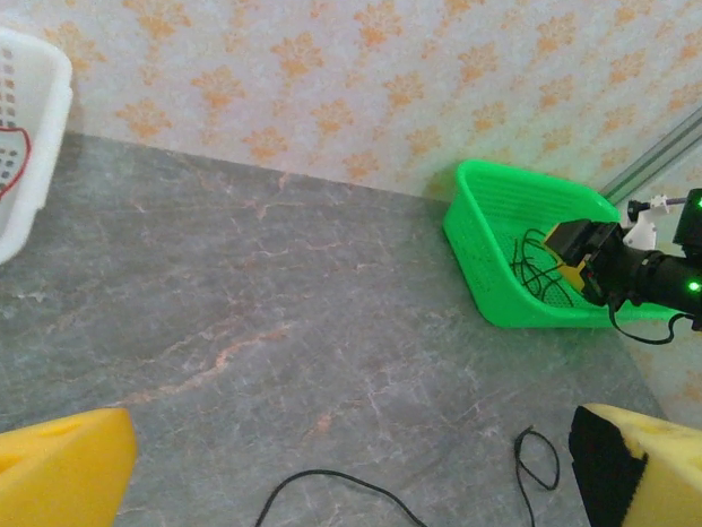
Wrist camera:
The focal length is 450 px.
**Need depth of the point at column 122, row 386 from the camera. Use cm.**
36.2

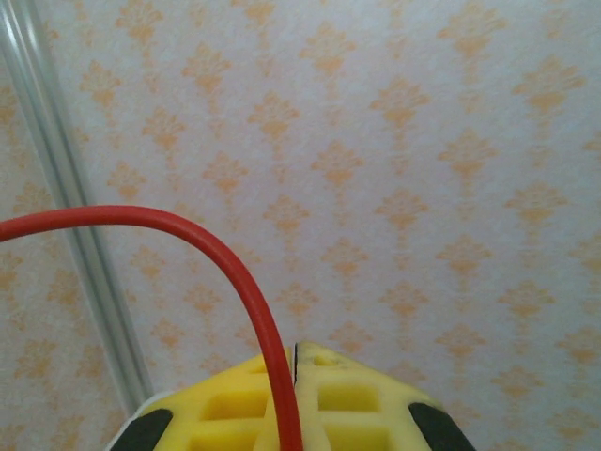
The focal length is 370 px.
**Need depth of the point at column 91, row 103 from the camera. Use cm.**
46.8

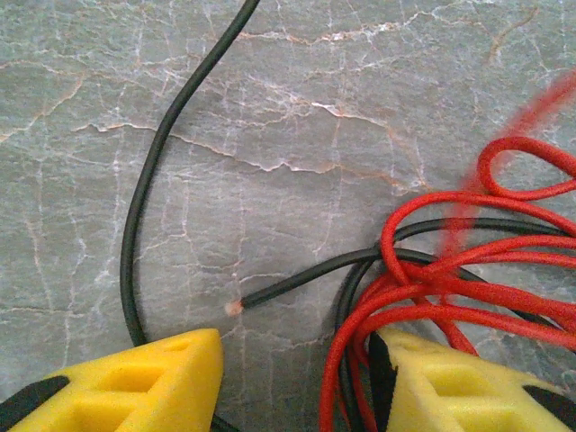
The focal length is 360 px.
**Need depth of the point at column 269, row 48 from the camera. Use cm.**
11.1

